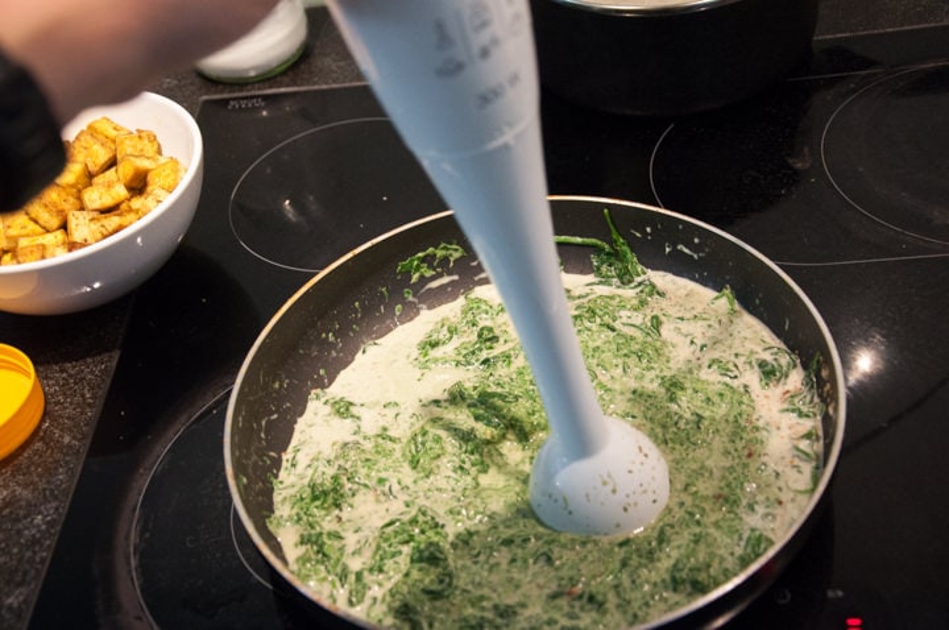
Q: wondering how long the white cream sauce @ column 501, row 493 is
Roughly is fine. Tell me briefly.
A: About 24 cm, I think.
